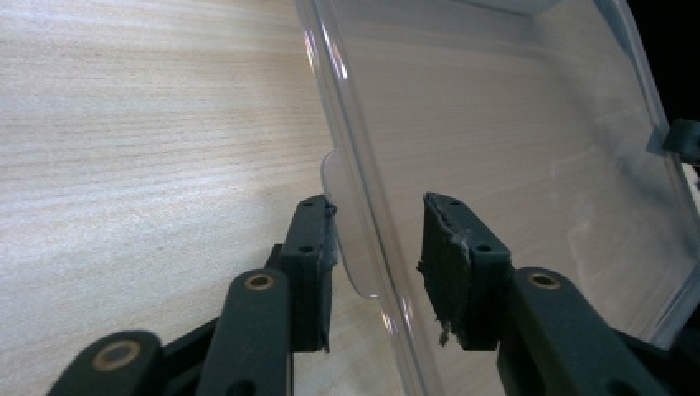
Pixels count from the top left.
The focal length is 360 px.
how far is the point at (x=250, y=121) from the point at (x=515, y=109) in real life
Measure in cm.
18.3 cm
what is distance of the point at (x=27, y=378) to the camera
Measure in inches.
3.0 in
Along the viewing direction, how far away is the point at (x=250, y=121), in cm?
12.8 cm
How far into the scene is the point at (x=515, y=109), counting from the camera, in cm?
23.5 cm
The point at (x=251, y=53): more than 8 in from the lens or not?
no
